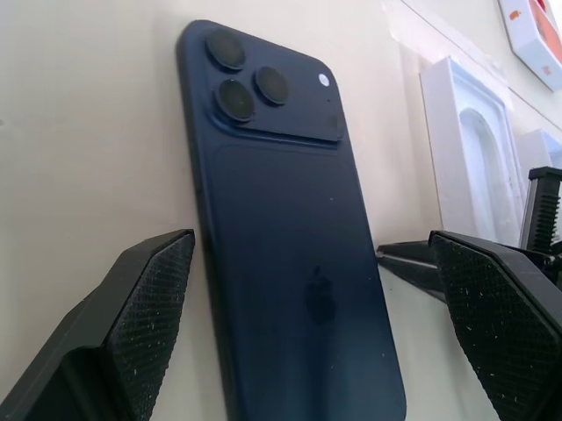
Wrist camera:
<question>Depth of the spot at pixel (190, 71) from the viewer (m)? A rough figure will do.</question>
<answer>0.11</answer>
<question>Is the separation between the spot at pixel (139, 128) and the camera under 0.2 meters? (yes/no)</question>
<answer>yes</answer>
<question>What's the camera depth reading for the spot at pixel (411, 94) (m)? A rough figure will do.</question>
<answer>0.23</answer>
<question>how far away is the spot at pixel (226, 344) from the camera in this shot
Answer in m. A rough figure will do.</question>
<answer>0.10</answer>
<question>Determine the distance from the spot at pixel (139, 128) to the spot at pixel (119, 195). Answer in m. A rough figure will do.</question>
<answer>0.02</answer>
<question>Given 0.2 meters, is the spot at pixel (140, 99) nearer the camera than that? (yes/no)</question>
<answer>yes</answer>
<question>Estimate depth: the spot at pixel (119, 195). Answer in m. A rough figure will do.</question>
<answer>0.10</answer>
